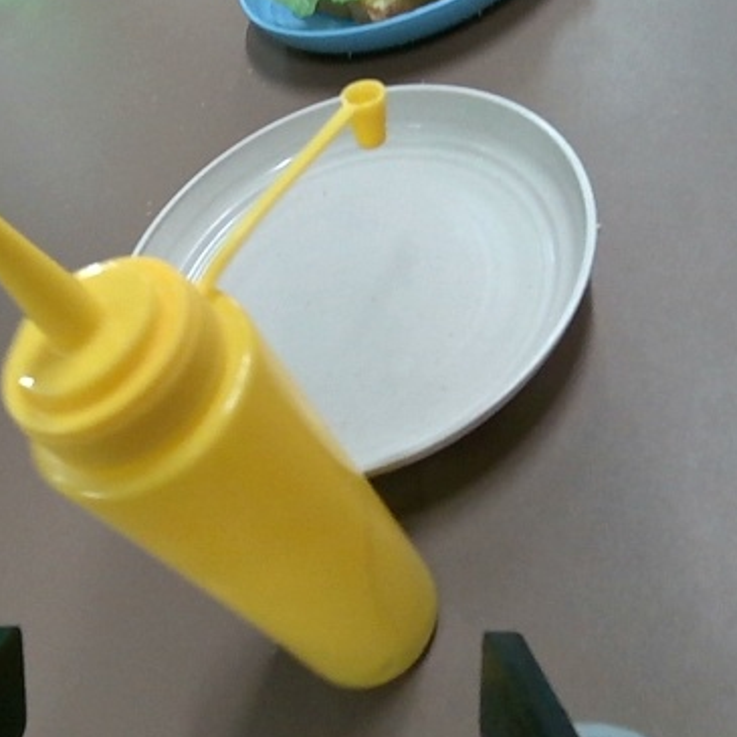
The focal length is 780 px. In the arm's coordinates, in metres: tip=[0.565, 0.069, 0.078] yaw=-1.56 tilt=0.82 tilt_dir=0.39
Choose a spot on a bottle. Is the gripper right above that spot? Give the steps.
Bottle: at (217, 465)
Going straight down, the gripper lands at: (379, 723)
Offset right in the picture: about 0.014 m, after correcting for the viewing angle (in raw pixels, the point is left of the landing spot)
Offset up in the picture: about 0.016 m
Picture right, in the arm's axes = (cos(yaw), sin(yaw)) = (cos(-1.56), sin(-1.56)) = (0.011, -1.000)
Picture up, in the arm's axes = (-sin(yaw), cos(yaw)) = (1.000, 0.011)
Move = offset right * picture right + offset up * picture up = 0.014 * (0.011, -1.000) + 0.016 * (1.000, 0.011) = (0.016, -0.014) m
Goal = tip + move = (0.565, 0.069) + (0.016, -0.014) = (0.581, 0.055) m
Distance to move = sqrt(0.016^2 + (-0.014)^2) = 0.021 m
Lined up (within 0.02 m)? 0.021 >= 0.02, so no
